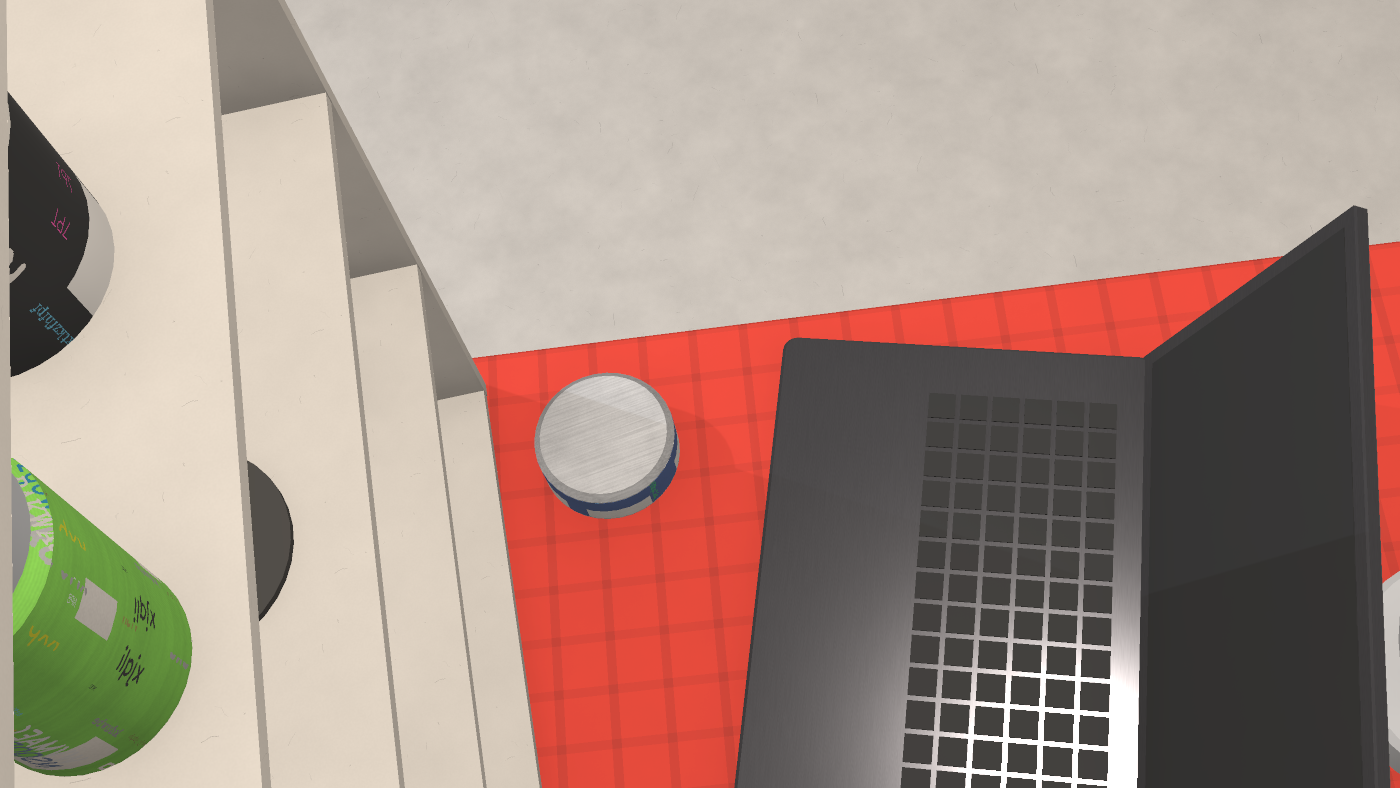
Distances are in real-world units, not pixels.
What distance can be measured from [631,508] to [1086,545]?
0.877 ft

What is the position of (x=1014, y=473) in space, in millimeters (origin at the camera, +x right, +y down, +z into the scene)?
(185, 47, 1039)

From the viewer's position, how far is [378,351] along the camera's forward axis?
939mm

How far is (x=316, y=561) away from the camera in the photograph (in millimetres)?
714

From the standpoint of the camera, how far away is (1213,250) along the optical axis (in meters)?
1.908

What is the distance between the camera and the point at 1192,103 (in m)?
1.987

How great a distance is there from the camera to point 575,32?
2.125m

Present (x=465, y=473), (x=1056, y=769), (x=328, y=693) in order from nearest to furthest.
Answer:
(x=328, y=693), (x=1056, y=769), (x=465, y=473)

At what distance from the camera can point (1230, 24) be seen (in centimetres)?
202.6

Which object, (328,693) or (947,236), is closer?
(328,693)

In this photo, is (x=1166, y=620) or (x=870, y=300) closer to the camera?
(x=1166, y=620)

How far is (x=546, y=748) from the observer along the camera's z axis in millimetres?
1014

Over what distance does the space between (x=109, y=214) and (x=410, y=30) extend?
1610 millimetres

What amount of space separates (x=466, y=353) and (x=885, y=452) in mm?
259

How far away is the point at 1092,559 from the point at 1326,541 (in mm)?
188

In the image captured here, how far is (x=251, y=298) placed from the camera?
76.9cm

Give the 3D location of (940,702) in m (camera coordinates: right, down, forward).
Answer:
(0.135, 0.173, 0.988)

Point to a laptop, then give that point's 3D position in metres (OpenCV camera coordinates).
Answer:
(1082, 556), at (0.220, 0.093, 1.014)
